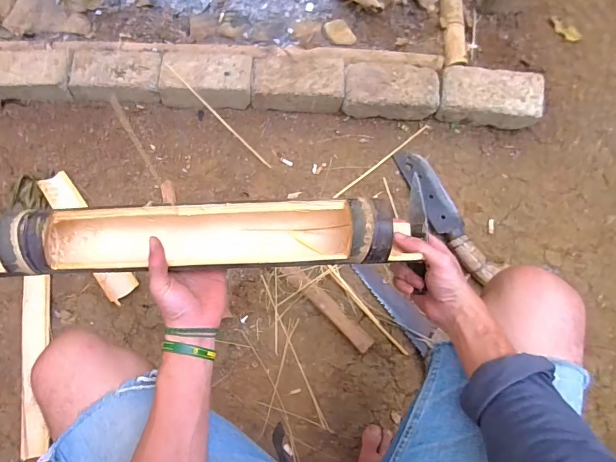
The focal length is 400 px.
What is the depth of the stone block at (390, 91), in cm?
91.9
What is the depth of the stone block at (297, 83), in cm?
93.0
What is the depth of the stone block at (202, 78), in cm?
94.0
